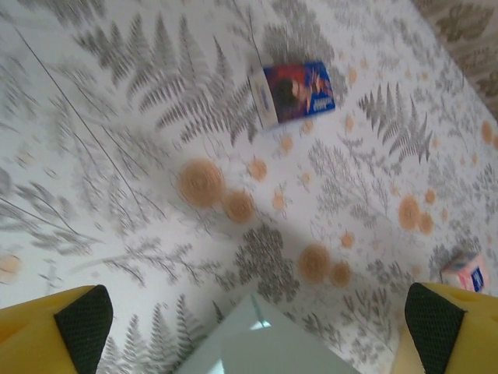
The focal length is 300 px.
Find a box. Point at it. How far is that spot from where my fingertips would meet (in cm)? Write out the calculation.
Where the fingertips would meet: pixel (257, 298), depth ≈ 9.4 cm
Box: pixel (289, 93), depth ≈ 27.1 cm
Forward = object depth - fingertip depth = 27.1 - 9.4 = 17.7 cm
Right of the fingertips ≈ 3.2 cm
Down from the fingertips ≈ -11.9 cm
Straight-line distance = √(forward² + right² + down²) = √(17.7² + 3.2² + (-11.9)²) = 21.6 cm
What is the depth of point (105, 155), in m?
0.220
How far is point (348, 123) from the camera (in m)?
0.348
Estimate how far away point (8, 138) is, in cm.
19.2
